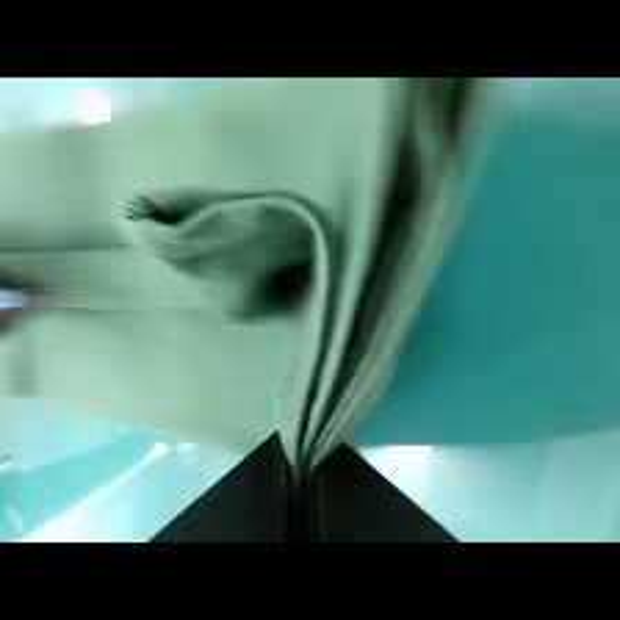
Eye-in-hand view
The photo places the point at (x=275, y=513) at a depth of 4.6 inches.
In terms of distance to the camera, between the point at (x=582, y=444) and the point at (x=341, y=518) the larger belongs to the point at (x=582, y=444).
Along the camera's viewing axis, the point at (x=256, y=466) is 5.4 inches out.
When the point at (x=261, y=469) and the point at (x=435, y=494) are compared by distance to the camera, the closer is the point at (x=261, y=469).
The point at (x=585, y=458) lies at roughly 10.1 inches from the camera.
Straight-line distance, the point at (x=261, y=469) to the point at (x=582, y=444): 7.0 inches.
